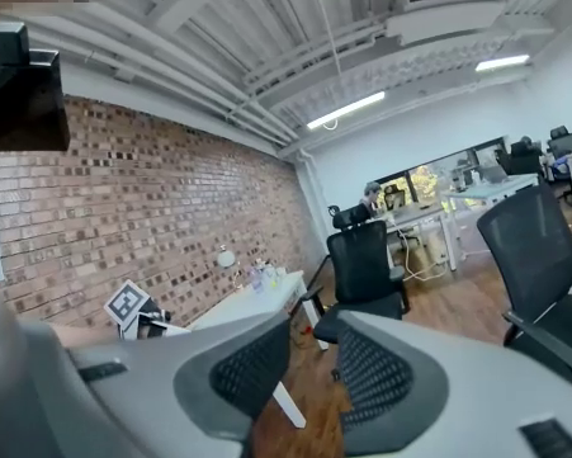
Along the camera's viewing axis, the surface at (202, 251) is 5.0 ft out.
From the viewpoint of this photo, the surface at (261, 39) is 4.7 ft away.
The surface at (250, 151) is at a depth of 8.9 ft.
